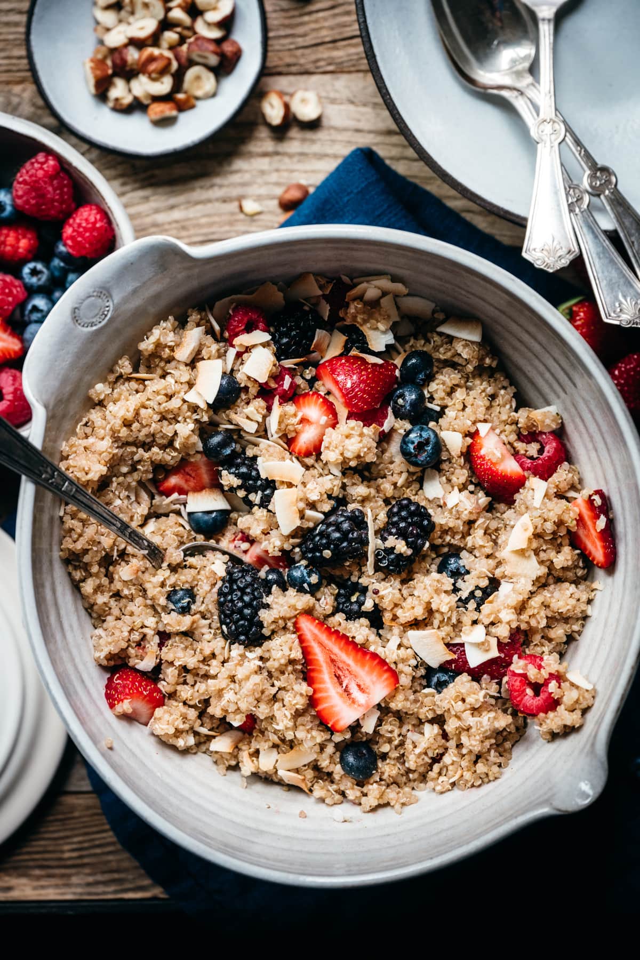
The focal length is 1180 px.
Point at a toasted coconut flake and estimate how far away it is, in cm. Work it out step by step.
Position in the image: (370, 543)
Endpoints: (369, 507), (370, 576)
Span in the image = sqrt((370 - 369)^2 + (576 - 507)^2) = 69 px
Real span: about 2.5 cm
Depth = focal length * real span / span in the image = 1180 * 2.5 / 69 = 42.8 cm
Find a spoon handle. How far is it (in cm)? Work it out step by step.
Position in the image: (549, 171)
Endpoints: (543, 8), (551, 271)
Span in the image = sqrt((551 - 543)^2 + (271 - 8)^2) = 263 px
Real span: about 9.9 cm
Depth = focal length * real span / span in the image = 1180 * 9.9 / 263 = 44.4 cm
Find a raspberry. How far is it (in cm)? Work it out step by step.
Position in the image: (488, 665)
Endpoints: (447, 668), (520, 651)
Span in the image = sqrt((520 - 447)^2 + (668 - 651)^2) = 75 px
Real span: about 2.7 cm
Depth = focal length * real span / span in the image = 1180 * 2.7 / 75 = 42.5 cm
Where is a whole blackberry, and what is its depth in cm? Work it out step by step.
Position in the image: (242, 605)
Endpoints: (240, 564), (245, 646)
Span in the image = sqrt((245 - 240)^2 + (646 - 564)^2) = 82 px
Real span: about 3.0 cm
Depth = focal length * real span / span in the image = 1180 * 3.0 / 82 = 43.2 cm
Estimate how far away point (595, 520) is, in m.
0.42
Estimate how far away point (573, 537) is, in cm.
43.0
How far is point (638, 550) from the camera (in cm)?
40.9
